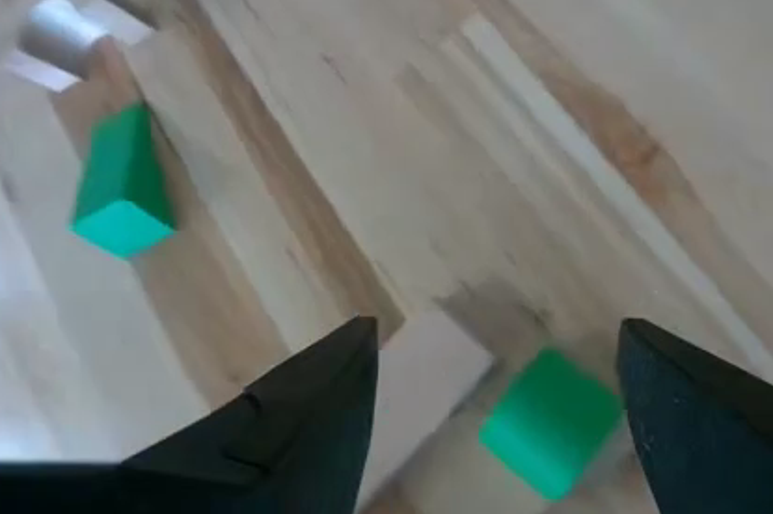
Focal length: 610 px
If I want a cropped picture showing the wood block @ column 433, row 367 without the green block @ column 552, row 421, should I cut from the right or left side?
Right.
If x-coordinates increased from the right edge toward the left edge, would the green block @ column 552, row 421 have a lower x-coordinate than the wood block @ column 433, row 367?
Yes.
